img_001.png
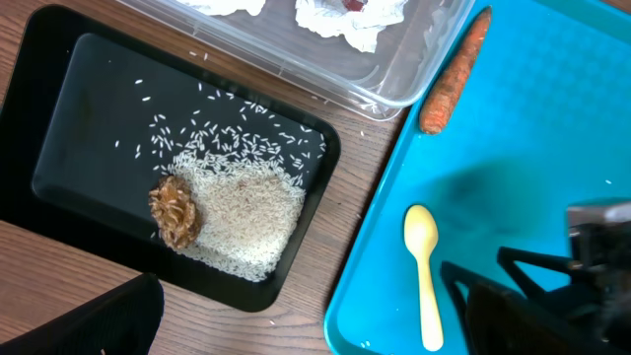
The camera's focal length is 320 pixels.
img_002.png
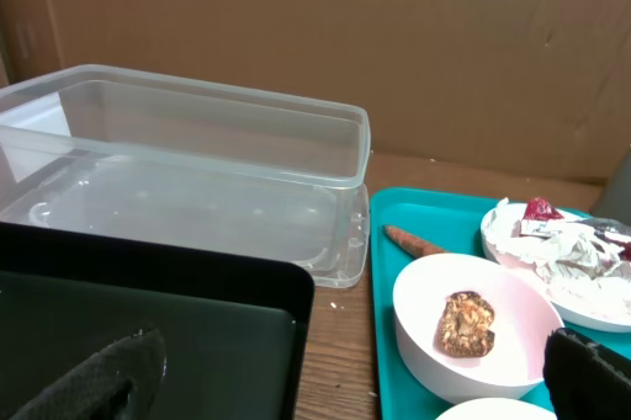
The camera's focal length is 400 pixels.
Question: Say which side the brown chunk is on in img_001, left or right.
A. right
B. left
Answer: B

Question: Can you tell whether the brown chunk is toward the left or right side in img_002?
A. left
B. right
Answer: B

